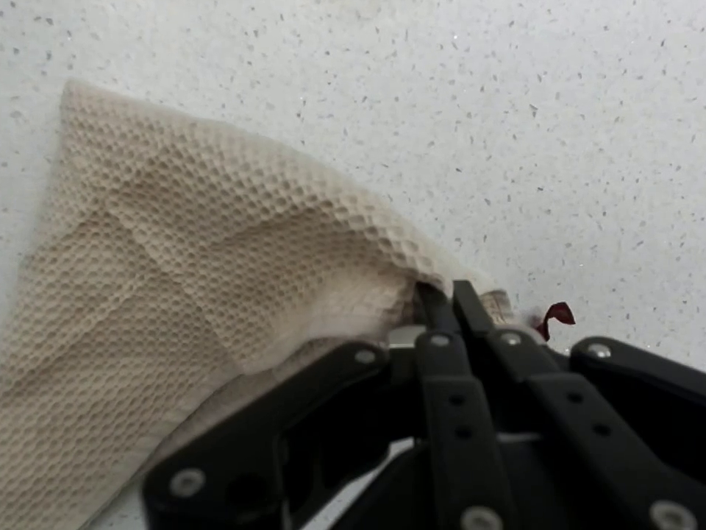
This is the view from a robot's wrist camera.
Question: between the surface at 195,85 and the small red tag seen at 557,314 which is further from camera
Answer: The small red tag seen at 557,314, I'd say.

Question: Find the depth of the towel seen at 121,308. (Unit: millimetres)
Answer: Somewhere near 236 millimetres.

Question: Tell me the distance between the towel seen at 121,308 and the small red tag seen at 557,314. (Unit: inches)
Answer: Approximately 8.6 inches.

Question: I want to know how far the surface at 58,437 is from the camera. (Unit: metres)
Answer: About 0.236 metres from the camera.

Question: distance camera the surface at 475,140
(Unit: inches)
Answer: Maybe 10.4 inches.

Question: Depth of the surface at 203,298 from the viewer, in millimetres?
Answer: Approximately 231 millimetres.

